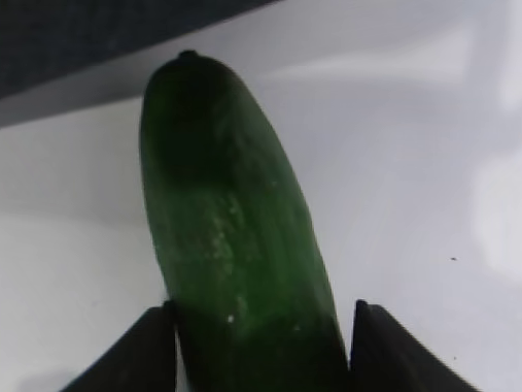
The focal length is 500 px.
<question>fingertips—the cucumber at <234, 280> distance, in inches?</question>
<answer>1 in</answer>
